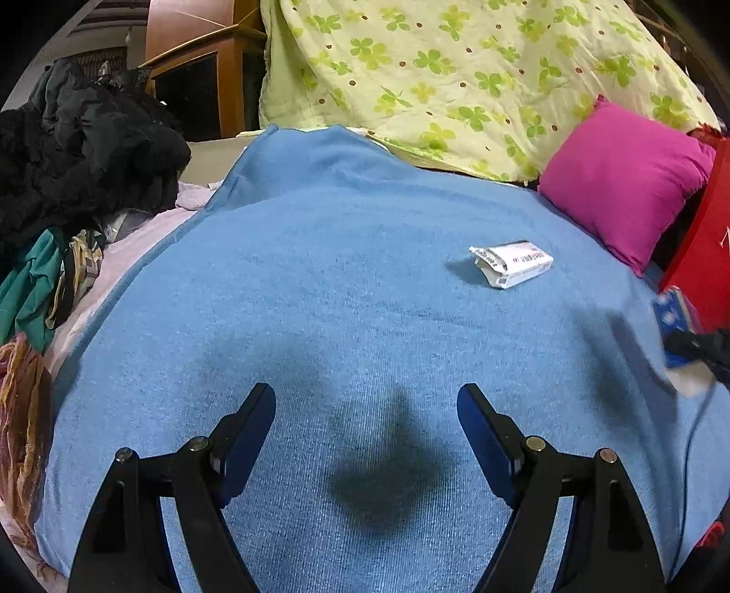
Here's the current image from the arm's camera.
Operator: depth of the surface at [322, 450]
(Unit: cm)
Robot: approximately 13.7 centimeters
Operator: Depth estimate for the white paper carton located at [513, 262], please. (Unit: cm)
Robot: approximately 22.6 centimeters
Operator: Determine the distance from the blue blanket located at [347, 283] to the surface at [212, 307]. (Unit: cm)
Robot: approximately 11.9 centimeters
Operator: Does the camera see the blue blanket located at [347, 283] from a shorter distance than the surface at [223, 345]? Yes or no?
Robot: no
